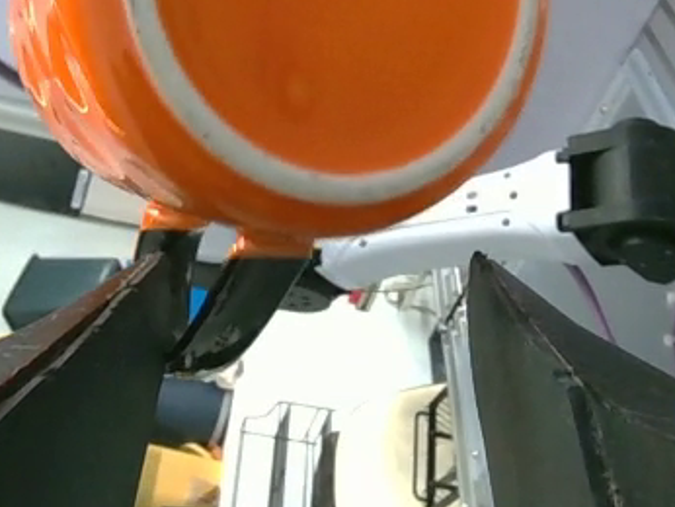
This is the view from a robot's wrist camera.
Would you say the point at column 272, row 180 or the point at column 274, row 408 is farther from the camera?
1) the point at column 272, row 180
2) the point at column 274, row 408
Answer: 2
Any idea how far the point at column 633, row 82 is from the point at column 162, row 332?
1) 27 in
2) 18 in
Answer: 1
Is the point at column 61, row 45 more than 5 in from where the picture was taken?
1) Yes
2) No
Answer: 2
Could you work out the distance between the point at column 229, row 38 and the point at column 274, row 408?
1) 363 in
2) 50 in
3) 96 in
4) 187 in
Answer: 3
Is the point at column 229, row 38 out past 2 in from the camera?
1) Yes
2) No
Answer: 1
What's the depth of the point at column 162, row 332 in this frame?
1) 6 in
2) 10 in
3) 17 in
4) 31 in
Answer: 1
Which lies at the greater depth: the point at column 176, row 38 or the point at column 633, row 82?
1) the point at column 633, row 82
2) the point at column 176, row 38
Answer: 1
